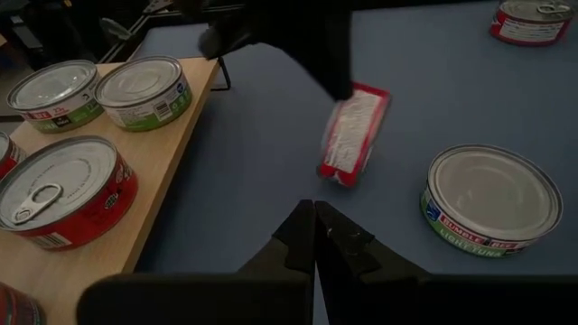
How wide should I open the fingers to get around the red-sided can at <356, 118>?
A. 3.5 centimeters
B. 5.0 centimeters
=> A. 3.5 centimeters
Exceeds 10 centimeters in width: the green-sided tin at <143, 94>?
A. No
B. Yes
=> A. No
Looking at this picture, how long is the red-sided can at <356, 118>?
A. 7.4 centimeters
B. 4.3 centimeters
=> A. 7.4 centimeters
